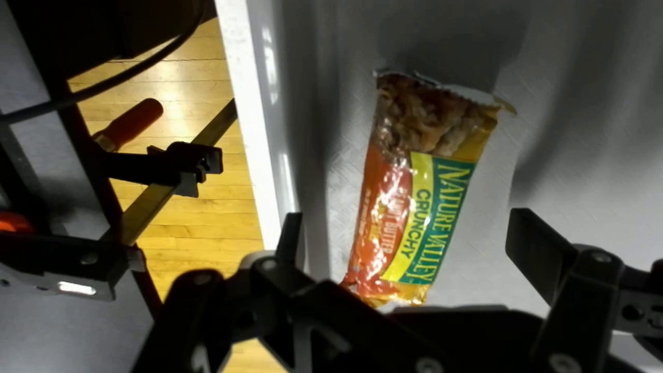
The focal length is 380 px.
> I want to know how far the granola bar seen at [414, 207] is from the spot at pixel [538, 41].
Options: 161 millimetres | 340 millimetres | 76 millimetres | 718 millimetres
76 millimetres
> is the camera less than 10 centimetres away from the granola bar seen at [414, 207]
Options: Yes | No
No
